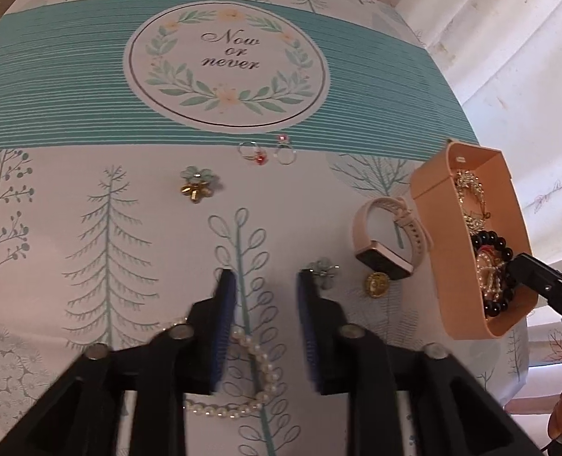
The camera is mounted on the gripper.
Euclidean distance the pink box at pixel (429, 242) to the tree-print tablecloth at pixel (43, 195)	0.306 m
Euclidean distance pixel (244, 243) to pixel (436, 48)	0.607 m
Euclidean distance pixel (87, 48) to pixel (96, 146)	0.127 m
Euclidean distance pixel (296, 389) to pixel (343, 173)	0.166 m
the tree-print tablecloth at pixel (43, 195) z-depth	0.148 m
